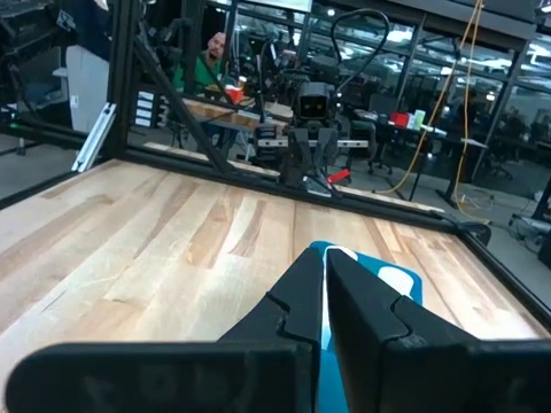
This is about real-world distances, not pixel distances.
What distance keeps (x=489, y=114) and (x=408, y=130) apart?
3.712 ft

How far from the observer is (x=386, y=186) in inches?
172.16

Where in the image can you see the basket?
(358, 258)

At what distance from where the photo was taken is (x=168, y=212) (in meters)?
0.582

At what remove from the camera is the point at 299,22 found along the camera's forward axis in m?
4.355

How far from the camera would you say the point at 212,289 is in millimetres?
420

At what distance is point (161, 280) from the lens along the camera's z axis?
41.7 centimetres

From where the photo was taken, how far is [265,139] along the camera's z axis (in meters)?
0.599

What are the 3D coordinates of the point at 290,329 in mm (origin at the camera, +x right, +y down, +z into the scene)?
(3, 20, 62)

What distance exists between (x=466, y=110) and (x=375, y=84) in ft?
3.882

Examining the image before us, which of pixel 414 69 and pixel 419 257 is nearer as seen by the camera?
pixel 419 257

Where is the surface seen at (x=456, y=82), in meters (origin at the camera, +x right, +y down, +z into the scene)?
(2.271, -1.563, 4.540)

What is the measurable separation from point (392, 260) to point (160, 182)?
1.404 feet

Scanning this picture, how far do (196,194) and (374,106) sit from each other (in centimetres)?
425.4

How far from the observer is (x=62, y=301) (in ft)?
1.166

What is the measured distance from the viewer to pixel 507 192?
15.702 feet

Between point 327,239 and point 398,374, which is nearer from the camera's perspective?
point 398,374

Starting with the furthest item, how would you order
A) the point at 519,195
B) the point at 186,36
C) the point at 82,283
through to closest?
the point at 519,195
the point at 186,36
the point at 82,283
